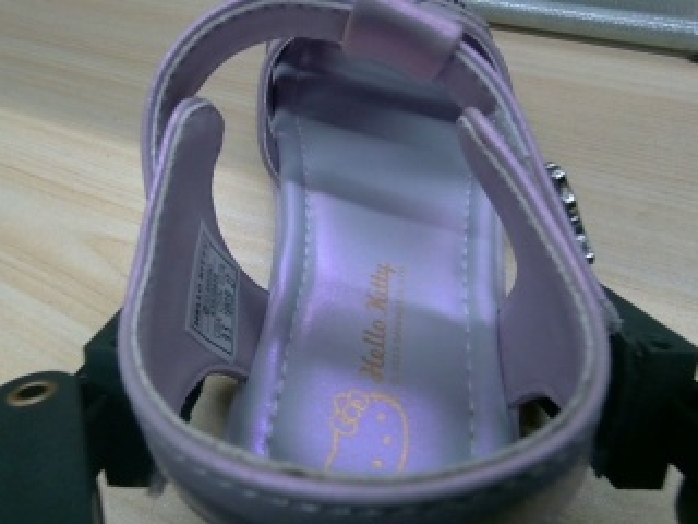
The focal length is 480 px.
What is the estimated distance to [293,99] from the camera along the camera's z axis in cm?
13.4

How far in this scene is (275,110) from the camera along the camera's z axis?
0.134 m

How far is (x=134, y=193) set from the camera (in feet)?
0.477

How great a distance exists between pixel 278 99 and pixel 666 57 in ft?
0.479

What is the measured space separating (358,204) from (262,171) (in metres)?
0.043

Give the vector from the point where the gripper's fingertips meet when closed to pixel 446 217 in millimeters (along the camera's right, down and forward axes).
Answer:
(21, -18, 8)

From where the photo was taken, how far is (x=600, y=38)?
183 millimetres

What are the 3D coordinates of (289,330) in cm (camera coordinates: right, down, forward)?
(-1.3, 1.4, 10.0)

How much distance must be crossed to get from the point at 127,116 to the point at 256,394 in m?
0.128

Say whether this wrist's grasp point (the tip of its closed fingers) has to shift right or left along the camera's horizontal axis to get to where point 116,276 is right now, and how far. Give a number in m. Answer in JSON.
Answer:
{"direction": "left", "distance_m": 0.066}

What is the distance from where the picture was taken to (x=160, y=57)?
19.4 centimetres

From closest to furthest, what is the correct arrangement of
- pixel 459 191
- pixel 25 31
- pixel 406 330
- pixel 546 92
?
1. pixel 406 330
2. pixel 459 191
3. pixel 546 92
4. pixel 25 31

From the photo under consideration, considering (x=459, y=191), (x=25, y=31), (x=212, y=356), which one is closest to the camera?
(x=212, y=356)

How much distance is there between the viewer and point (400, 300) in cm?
10.5

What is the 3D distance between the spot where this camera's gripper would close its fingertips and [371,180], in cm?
3.0

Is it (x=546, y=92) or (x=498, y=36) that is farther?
(x=498, y=36)

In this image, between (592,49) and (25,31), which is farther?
(25,31)

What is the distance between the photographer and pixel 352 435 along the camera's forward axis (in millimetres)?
87

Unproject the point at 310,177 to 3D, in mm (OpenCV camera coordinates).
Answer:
(-10, -22, 126)

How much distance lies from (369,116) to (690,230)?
91 millimetres

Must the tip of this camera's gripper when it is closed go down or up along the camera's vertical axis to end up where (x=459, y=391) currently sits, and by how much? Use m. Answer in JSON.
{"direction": "down", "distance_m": 0.019}

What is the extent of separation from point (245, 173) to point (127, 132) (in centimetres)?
5.2

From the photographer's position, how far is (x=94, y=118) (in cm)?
17.0

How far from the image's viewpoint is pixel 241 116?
167 millimetres

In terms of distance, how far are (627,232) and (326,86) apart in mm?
91

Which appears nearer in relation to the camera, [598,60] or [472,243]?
[472,243]

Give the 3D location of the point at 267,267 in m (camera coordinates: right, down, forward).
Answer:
(-0.020, 0.001, 0.116)
